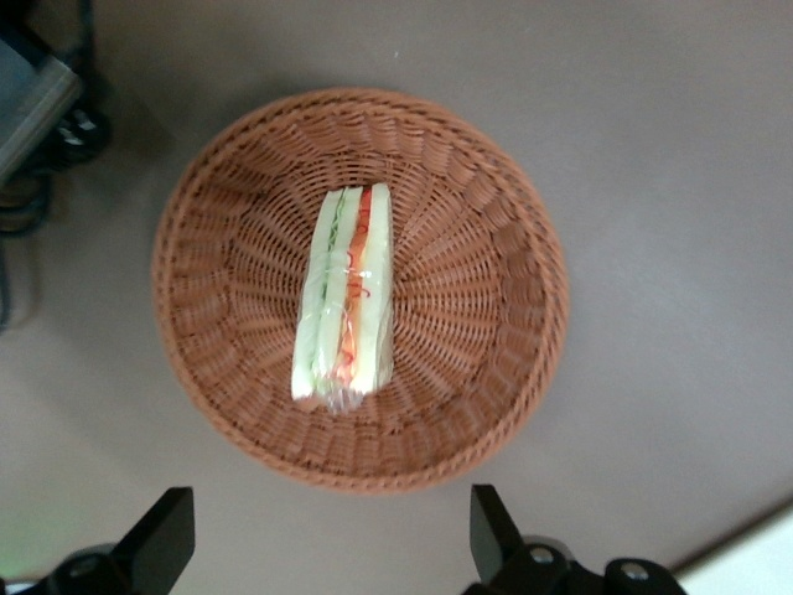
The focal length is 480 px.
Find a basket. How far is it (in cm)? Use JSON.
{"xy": [497, 397], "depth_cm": 36.0}
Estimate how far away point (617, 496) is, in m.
0.414
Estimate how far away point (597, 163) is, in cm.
34.6
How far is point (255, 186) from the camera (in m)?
0.357
